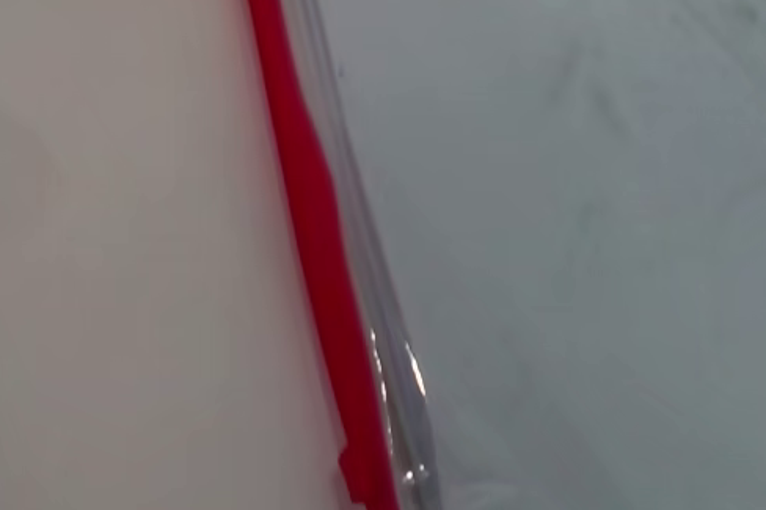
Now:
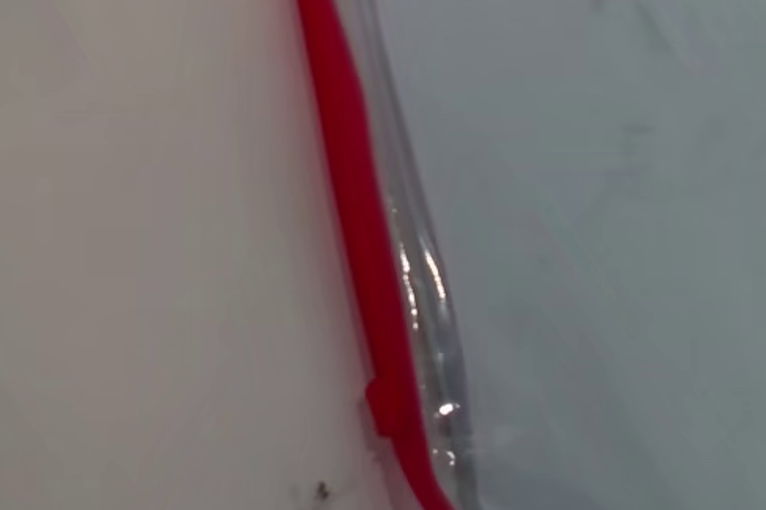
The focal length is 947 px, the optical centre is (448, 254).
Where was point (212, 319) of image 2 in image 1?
[217, 406]
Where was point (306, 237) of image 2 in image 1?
[301, 324]
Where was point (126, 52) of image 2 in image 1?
[128, 169]
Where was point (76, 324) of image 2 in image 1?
[92, 419]
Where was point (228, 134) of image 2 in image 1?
[224, 235]
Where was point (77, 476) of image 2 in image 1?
out of view
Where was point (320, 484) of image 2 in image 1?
out of view
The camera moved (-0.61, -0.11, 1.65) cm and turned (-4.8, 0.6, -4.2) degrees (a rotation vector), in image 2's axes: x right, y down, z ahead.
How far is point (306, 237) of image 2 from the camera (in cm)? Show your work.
Same point in image 1: (301, 324)
Lens distortion: small
Without the rotation = (301, 324) rotated by (4.8, -0.6, 4.2) degrees = (289, 233)
Shift in x = 289 - 306 = -17 px
Pixels from centre = 289 - 448 = -159 px
Depth = (focal length * move right - pixels from centre * move ahead) / shift = (947 * (-0.61) - (-159) * 1.65) / (-17) = (-577.67 - (-262.35)) / (-17) = -315.32 / (-17) = 18.5 cm
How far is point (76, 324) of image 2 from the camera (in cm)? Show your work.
Same point in image 1: (92, 419)
Lens distortion: small
Without the rotation = (92, 419) rotated by (4.8, -0.6, 4.2) degrees = (76, 312)
Shift in y = 312 - 324 = -12 px
Pixels from centre = 312 - 254 = 58 px
Depth = (focal length * move down - pixels from centre * move ahead) / shift = (947 * (-0.11) - 58 * 1.65) / (-12) = (-104.17 - 95.7) / (-12) = -199.87 / (-12) = 16.7 cm
